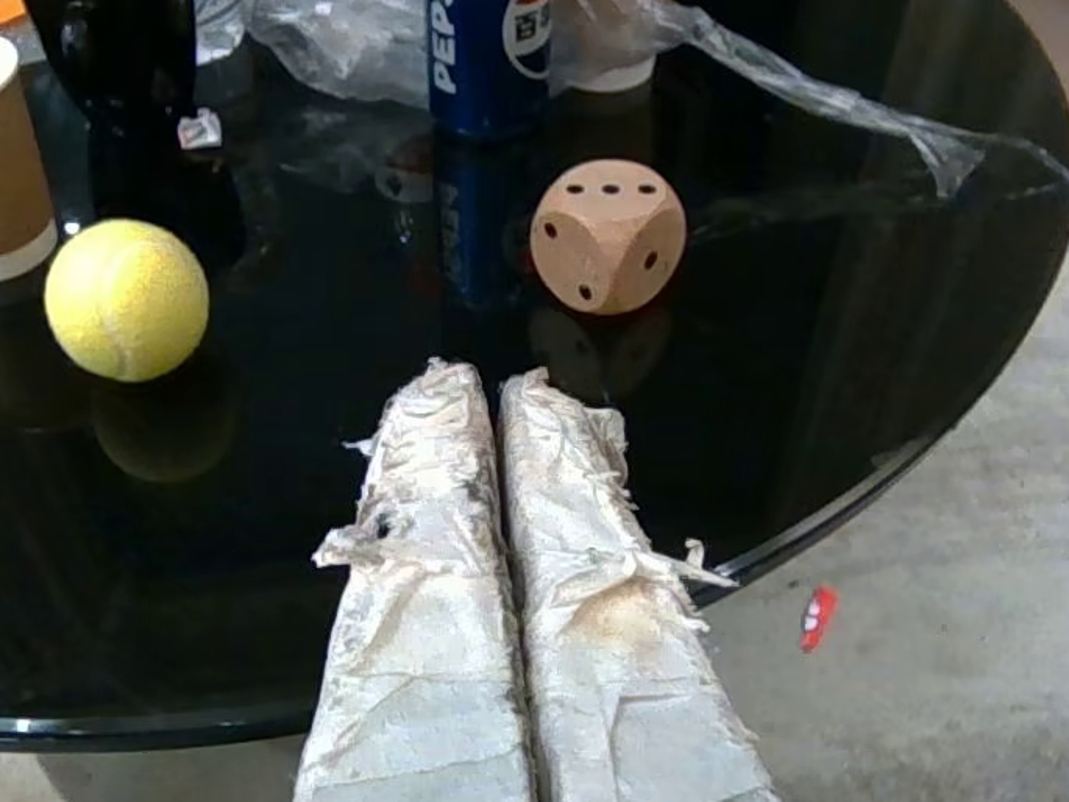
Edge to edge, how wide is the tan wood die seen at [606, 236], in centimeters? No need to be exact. 7 cm.
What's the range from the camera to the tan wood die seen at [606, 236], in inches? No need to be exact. 16 in.
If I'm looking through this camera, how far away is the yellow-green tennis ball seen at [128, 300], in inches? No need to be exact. 16 in.
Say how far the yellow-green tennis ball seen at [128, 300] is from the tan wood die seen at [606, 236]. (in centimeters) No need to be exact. 20 cm.
